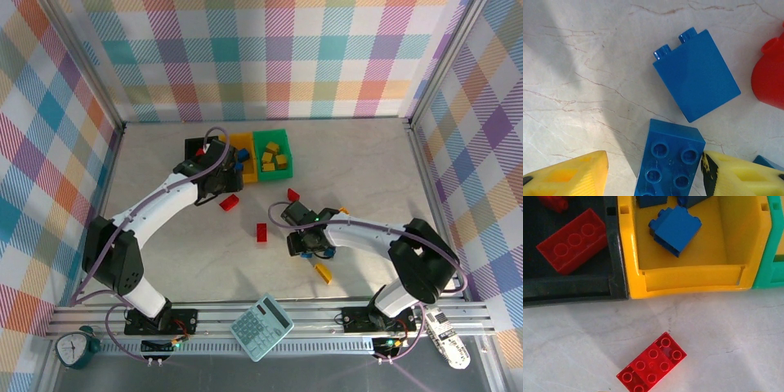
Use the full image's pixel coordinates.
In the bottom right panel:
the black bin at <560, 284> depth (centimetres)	19.1
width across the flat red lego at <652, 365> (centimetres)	3.1
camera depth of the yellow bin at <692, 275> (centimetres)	20.5
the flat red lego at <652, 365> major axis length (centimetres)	6.3
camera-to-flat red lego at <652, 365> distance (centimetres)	21.4
